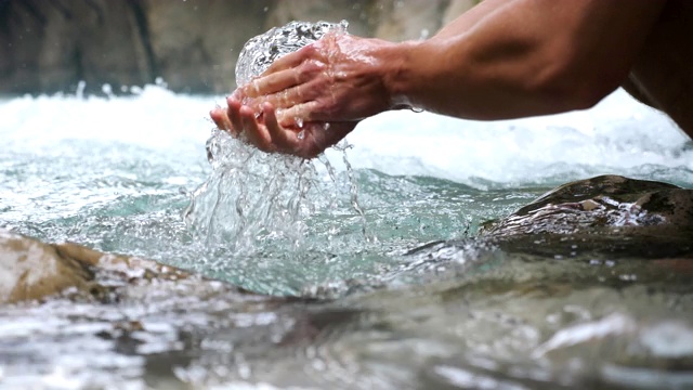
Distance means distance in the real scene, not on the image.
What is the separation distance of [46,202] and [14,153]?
8.06 feet

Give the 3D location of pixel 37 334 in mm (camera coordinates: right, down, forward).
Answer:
(-575, 259, 1485)

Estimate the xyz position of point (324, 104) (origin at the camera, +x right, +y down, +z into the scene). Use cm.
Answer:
(-7, -27, 242)

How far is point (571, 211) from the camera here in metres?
2.52

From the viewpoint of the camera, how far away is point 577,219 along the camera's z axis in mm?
2451

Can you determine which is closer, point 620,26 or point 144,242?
point 620,26

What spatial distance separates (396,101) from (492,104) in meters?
0.33

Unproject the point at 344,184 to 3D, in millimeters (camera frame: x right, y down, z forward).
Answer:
(-9, -57, 4387)

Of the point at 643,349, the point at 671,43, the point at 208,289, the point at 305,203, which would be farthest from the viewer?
the point at 305,203

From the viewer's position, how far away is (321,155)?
8.80 feet

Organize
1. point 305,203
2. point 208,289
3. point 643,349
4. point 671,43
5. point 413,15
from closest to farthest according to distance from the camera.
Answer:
point 643,349 → point 208,289 → point 671,43 → point 305,203 → point 413,15

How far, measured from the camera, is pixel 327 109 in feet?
7.95

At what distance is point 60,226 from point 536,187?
95.9 inches

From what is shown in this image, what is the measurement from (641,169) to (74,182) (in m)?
3.45

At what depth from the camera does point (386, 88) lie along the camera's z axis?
2.33 meters

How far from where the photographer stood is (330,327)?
146 cm

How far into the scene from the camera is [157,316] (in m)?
1.60

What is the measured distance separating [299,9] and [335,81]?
10.2 metres

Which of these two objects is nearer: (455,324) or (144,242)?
(455,324)

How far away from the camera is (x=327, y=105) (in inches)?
95.1

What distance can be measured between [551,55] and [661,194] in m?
0.82

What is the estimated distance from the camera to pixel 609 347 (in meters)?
1.22

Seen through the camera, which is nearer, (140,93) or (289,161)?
(289,161)
